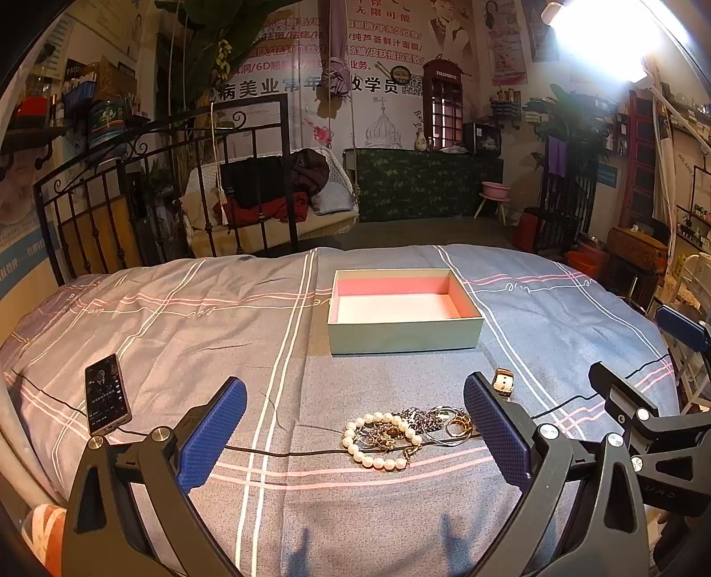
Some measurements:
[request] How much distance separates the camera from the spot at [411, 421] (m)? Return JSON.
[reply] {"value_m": 0.243}
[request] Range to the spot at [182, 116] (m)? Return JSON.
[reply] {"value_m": 0.681}
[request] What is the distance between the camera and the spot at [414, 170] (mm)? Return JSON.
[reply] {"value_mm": 2484}
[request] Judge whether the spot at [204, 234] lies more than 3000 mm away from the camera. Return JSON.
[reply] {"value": false}
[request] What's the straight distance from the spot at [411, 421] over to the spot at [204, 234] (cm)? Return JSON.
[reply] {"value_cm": 156.5}
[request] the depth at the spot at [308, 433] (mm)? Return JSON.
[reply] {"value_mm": 238}
